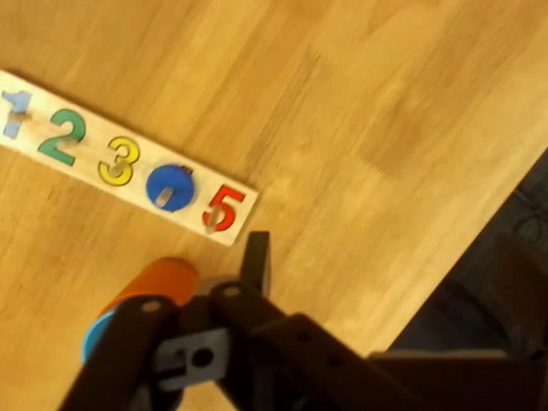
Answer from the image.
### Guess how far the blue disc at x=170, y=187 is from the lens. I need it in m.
0.372 meters

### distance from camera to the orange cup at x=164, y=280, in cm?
36.2 centimeters

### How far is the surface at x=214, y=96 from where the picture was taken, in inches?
14.6 inches

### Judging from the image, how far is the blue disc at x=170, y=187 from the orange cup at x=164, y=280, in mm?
73 millimeters

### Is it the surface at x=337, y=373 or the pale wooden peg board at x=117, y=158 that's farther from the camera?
the pale wooden peg board at x=117, y=158

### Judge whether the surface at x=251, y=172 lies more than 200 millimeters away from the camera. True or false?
true

